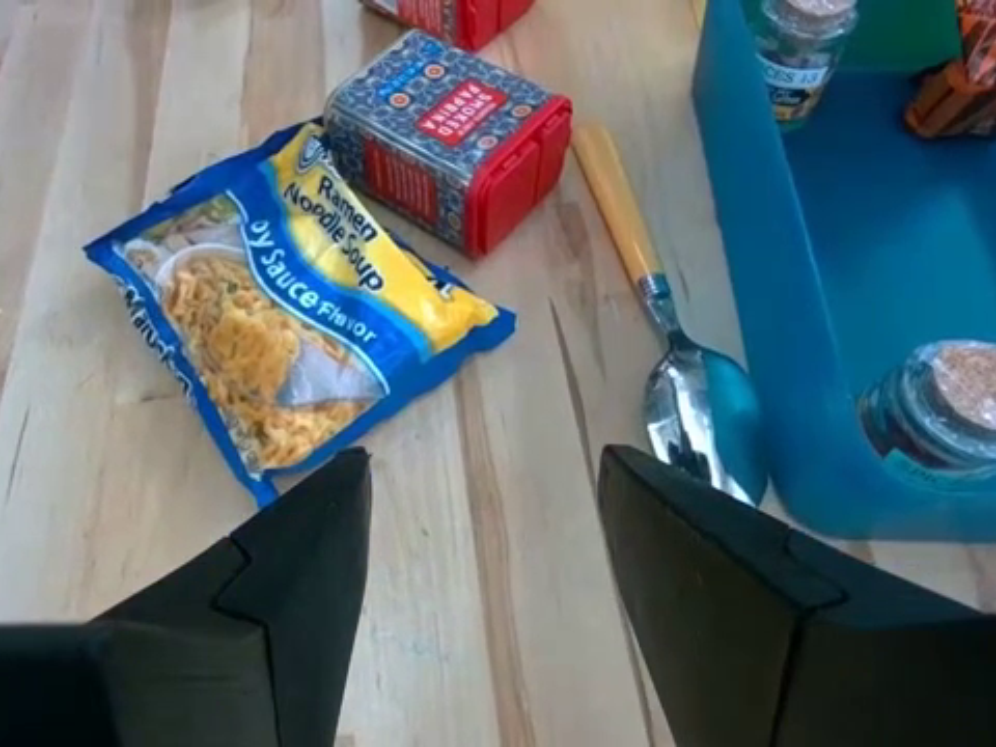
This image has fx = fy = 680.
Laterally, the blue bin @ (855, 272) lies away from the gripper tips by 6.4 inches to the right.
Lining my fingers up with the cork-topped jar @ (959, 405) takes a sideways move of 5.2 inches to the right.
Relative to the end effector, the spoon @ (689, 395) falls on the right.
Along where the gripper points, the separation between its tips and the spoon @ (689, 395) is 5.2 inches.
